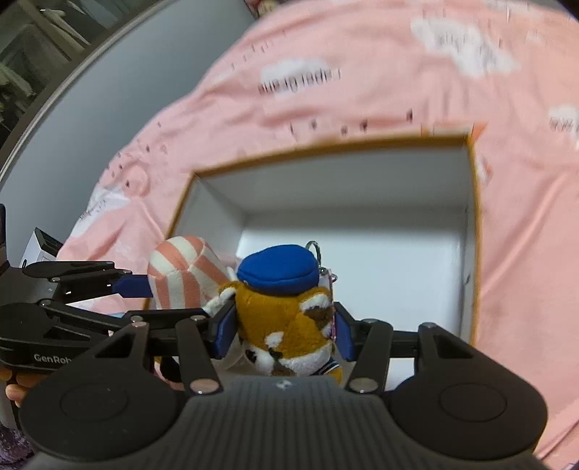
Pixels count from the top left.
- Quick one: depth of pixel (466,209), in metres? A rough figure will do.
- 0.23 m
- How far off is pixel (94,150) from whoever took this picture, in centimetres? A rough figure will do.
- 109 cm
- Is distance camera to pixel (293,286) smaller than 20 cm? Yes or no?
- yes
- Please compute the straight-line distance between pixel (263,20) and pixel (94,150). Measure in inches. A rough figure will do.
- 41 in
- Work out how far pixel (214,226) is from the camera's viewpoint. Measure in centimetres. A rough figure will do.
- 35 cm
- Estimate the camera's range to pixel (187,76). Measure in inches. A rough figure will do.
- 54 in
